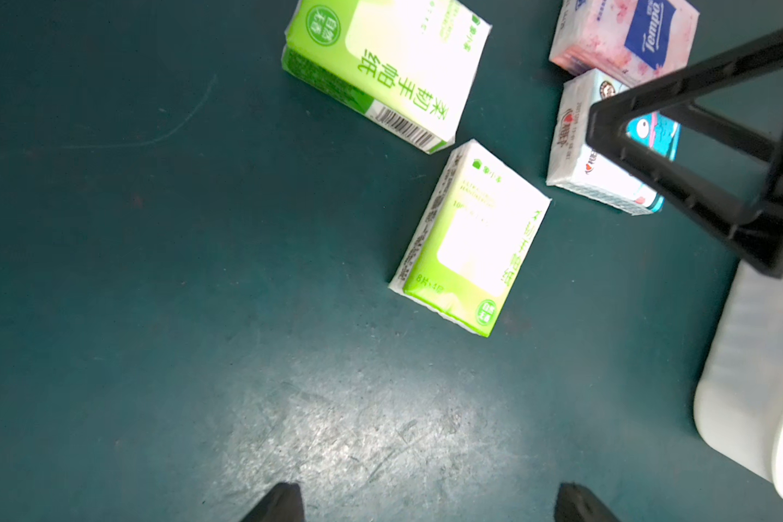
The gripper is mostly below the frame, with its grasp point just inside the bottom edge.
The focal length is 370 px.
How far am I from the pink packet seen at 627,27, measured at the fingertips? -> Something like 0.222 m.
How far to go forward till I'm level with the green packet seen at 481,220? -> 0.104 m ahead.
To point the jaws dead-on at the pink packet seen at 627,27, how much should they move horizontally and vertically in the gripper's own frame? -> Shift 0.098 m right and 0.120 m up.
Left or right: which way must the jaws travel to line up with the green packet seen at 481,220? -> Hmm, right.
